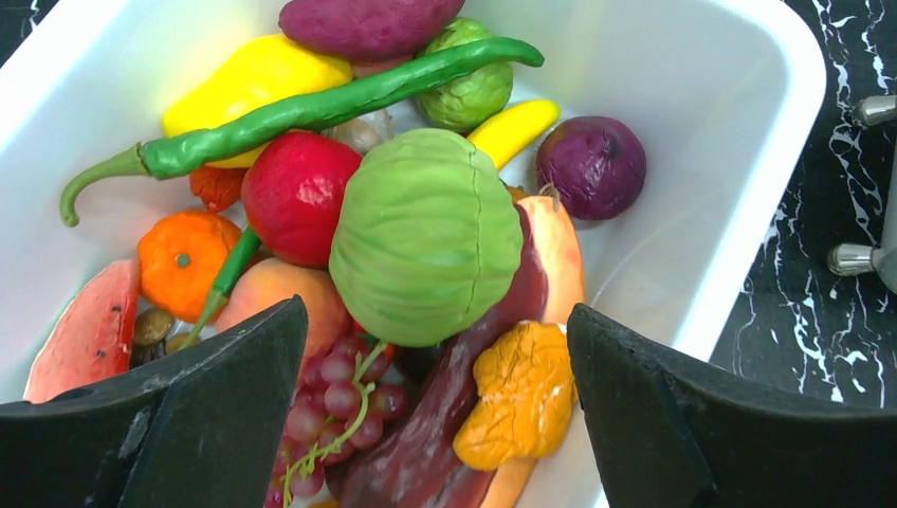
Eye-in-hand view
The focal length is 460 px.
**Judging by the image, how wide do you think the round green toy cabbage located at x=424, y=233 is? No need to be exact. Use a full sentence.**
To grasp the round green toy cabbage located at x=424, y=233, the gripper must open about 8 centimeters.

**Estimate the distance that separates the round green toy cabbage located at x=424, y=233 and the small orange located at x=182, y=259. No need to be exact. Use a full sentence.**
Between the round green toy cabbage located at x=424, y=233 and the small orange located at x=182, y=259, the distance is 17 centimeters.

**The white rectangular plastic bin located at x=730, y=159 or the round green toy cabbage located at x=424, y=233, farther from camera? Use a full sentence.**
Measured from the camera, the farther of the white rectangular plastic bin located at x=730, y=159 and the round green toy cabbage located at x=424, y=233 is the white rectangular plastic bin.

**Which is farther from the spot the photo was taken from, the small orange located at x=182, y=259 or the red grapes located at x=339, y=397? Use a full sentence.**
Between the small orange located at x=182, y=259 and the red grapes located at x=339, y=397, the more distant from the lens is the small orange.

